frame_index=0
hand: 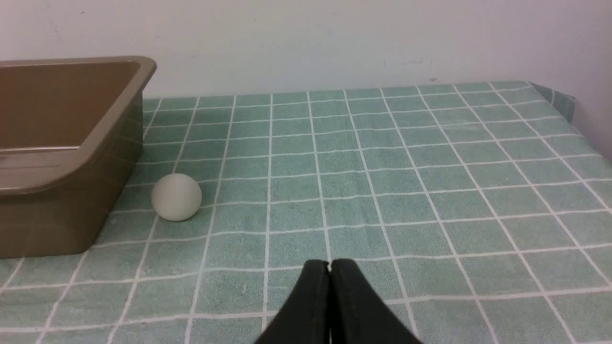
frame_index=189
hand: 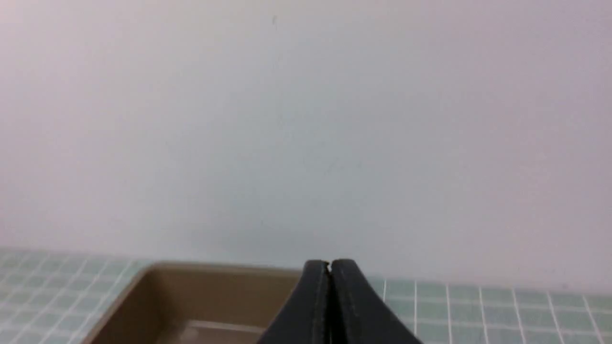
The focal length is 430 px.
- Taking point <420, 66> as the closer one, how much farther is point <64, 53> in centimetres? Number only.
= 10.0
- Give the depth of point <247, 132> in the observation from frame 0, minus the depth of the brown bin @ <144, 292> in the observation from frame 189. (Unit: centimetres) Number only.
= -14.7
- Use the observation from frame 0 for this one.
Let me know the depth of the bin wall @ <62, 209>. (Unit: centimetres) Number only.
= 30.9
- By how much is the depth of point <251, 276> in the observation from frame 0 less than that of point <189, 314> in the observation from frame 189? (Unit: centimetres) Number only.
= 36.0
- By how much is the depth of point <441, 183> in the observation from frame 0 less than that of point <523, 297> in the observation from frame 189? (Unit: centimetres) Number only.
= 25.6
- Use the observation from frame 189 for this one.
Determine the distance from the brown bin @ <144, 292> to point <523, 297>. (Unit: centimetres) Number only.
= 57.2
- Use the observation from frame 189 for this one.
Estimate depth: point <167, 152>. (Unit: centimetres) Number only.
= 69.0
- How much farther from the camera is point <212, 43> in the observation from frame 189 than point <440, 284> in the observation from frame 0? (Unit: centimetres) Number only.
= 27.3
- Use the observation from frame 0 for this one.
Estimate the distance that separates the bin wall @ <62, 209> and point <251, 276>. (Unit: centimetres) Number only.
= 14.2
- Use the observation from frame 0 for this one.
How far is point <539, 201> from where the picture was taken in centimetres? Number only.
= 38.0
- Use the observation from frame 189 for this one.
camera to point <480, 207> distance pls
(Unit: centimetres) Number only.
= 61.8
